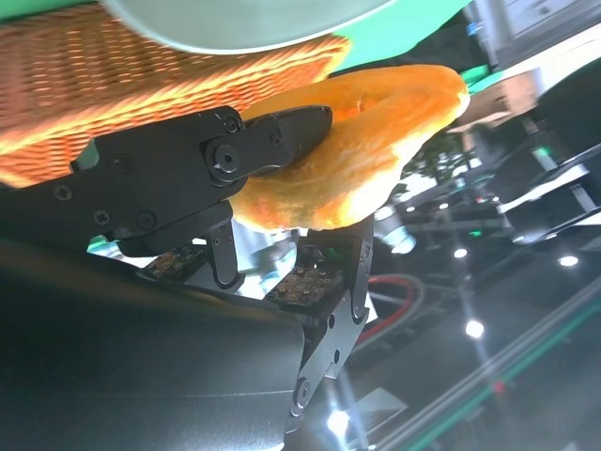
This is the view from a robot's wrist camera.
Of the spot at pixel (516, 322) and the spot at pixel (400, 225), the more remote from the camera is the spot at pixel (516, 322).
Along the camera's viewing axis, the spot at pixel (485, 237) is 5.60 m out.
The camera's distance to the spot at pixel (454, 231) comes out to 5.70 m.
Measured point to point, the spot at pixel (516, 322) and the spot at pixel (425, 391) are 1.17 m apart.
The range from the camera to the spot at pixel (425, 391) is 3.25 m.
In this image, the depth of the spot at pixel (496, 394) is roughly 2.92 m.
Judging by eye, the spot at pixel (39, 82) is 0.23 m from the camera.
